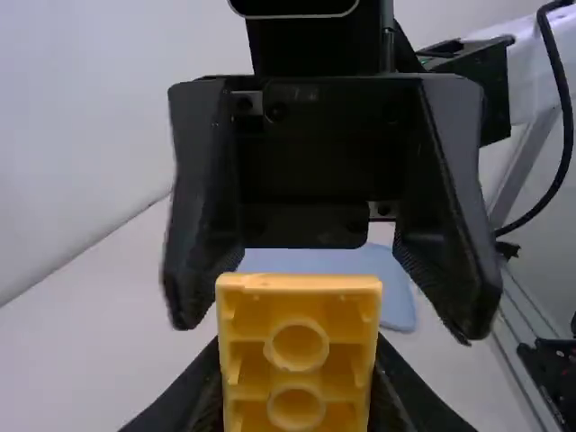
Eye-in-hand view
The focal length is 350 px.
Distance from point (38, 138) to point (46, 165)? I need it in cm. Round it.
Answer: I'd say 4 cm.
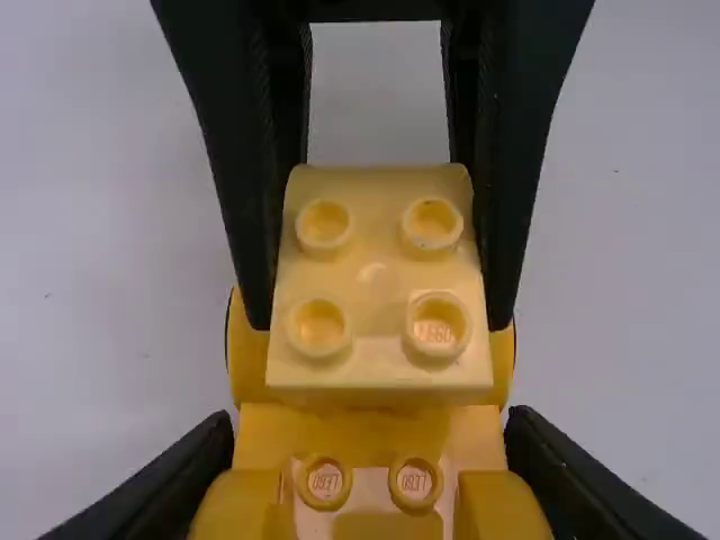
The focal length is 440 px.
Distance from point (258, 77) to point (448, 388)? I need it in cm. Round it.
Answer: I'd say 5 cm.
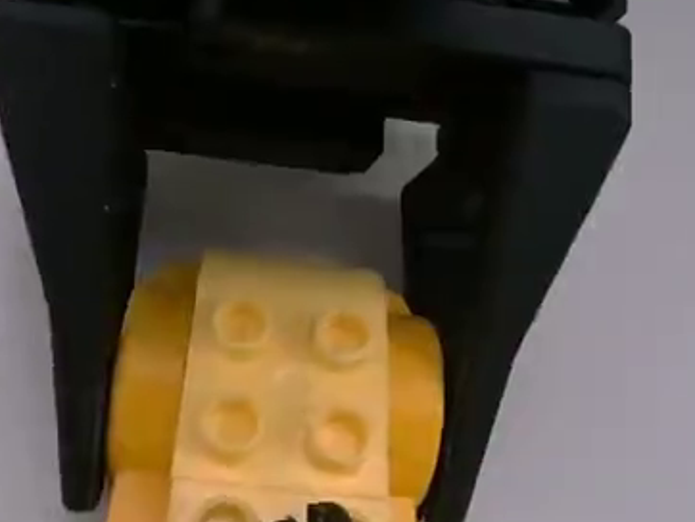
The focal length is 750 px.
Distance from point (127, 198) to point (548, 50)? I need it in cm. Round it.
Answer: I'd say 7 cm.
